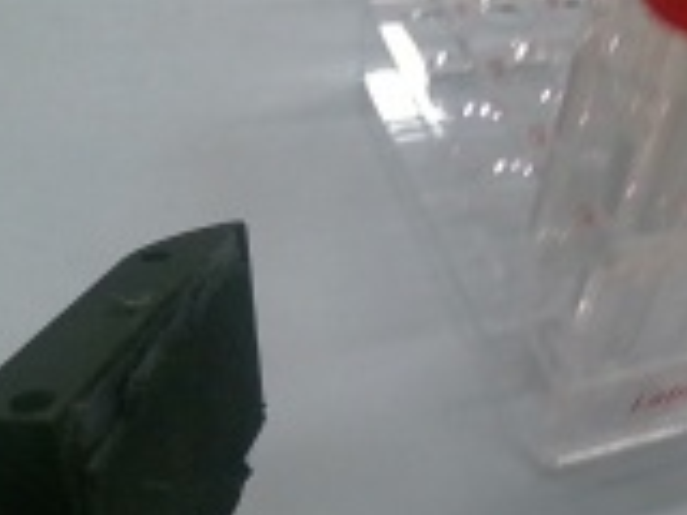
What's the distance from my viewpoint to pixel <586, 375>? Round it. 0.19m.
How far is pixel <15, 92> from me, looking through this camera? Round it. 0.31m.
What's the distance to pixel <319, 87> from the camera position? Round it. 0.32m.
How far is pixel <268, 173> from pixel <40, 160>? Round it. 0.06m.
Estimate the camera's range to pixel <289, 212>. Round it. 0.28m.
Give the depth of pixel <440, 135> relative to the camera. Round it. 0.30m.
Depth of pixel <268, 173> from the viewer? Round it. 0.29m.
